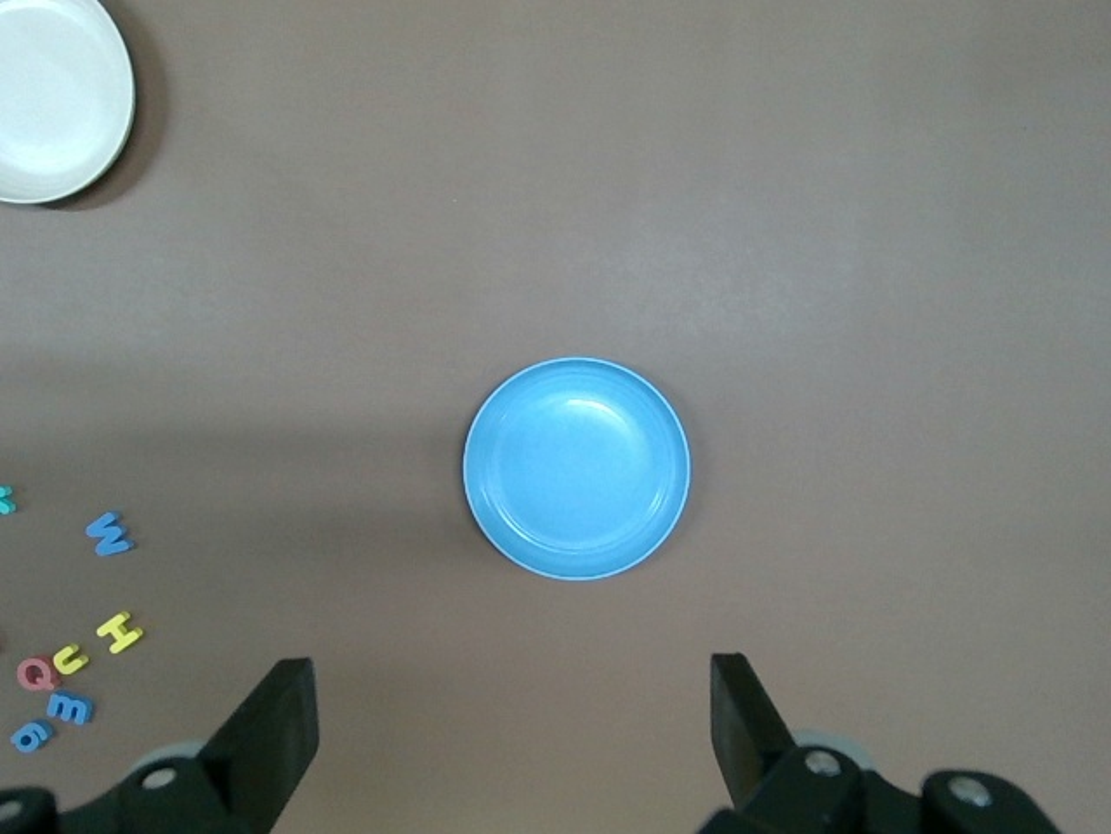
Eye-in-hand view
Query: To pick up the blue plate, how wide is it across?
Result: 19.7 centimetres.
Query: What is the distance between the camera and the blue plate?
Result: 60.2 centimetres.
